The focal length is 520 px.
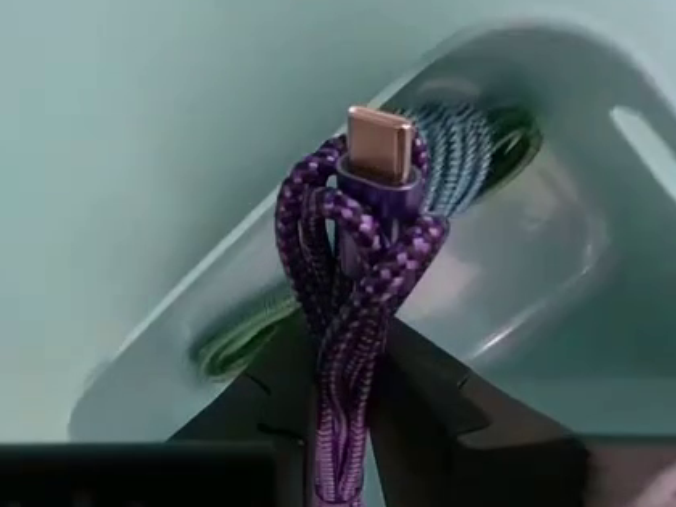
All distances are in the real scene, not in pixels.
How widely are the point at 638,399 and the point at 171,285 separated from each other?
18.8cm

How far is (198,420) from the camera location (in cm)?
6.3

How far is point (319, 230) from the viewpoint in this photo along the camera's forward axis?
80mm

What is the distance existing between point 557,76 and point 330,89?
0.269ft

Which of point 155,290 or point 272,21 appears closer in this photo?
point 272,21

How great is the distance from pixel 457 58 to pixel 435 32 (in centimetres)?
1.4

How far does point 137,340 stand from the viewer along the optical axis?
0.795 ft

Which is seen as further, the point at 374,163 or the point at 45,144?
the point at 45,144

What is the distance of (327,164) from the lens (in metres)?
0.08

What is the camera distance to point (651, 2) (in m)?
0.19

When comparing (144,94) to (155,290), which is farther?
(155,290)

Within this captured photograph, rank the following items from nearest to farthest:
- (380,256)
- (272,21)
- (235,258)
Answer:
1. (380,256)
2. (272,21)
3. (235,258)

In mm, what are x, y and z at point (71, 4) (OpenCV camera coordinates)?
(-99, -93, 185)

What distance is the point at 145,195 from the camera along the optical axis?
0.21 meters

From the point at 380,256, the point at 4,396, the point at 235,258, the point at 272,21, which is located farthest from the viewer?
the point at 4,396

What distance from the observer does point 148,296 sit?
23.3 centimetres

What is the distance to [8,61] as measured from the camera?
0.19 metres

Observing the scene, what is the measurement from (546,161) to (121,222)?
0.578 ft

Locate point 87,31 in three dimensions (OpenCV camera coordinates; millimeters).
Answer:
(-95, -84, 189)

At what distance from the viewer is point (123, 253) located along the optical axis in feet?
0.74

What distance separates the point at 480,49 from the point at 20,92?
0.581ft

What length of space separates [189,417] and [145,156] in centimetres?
13.3

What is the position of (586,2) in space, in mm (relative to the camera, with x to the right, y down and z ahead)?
(87, -89, 188)
